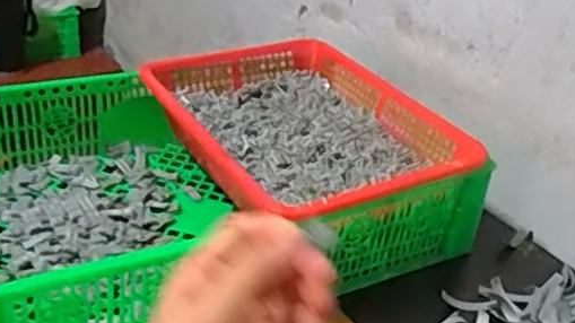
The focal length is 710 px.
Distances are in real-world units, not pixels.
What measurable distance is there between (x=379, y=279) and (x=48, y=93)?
0.35m

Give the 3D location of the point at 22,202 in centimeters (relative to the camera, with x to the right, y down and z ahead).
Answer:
(-23.5, 3.7, 62.4)

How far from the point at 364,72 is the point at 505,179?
0.19 m

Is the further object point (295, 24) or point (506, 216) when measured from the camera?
point (295, 24)

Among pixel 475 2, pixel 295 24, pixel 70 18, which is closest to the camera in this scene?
pixel 475 2

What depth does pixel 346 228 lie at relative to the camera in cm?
57.8

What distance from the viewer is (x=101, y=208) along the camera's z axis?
0.64m

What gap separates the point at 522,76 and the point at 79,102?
0.43 metres

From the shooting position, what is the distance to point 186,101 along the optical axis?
2.425 ft

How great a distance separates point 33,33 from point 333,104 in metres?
0.91

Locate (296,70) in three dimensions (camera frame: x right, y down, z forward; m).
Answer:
(0.010, -0.103, 0.807)

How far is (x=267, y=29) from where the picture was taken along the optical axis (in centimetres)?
107.0

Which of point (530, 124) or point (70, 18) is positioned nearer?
point (530, 124)

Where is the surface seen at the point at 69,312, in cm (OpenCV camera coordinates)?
(-14.6, 10.1, 47.0)

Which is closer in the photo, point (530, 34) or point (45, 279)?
point (45, 279)

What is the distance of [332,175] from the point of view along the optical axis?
67.7cm

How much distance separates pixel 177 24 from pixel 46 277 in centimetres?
97.5

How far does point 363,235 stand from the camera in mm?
600

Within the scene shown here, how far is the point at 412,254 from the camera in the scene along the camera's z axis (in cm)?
65.2

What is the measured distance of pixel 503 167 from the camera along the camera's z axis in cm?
73.8

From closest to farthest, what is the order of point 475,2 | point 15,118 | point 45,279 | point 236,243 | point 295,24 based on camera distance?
point 236,243 < point 45,279 < point 15,118 < point 475,2 < point 295,24

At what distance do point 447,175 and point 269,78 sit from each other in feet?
0.89

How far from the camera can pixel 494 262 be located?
0.70 metres
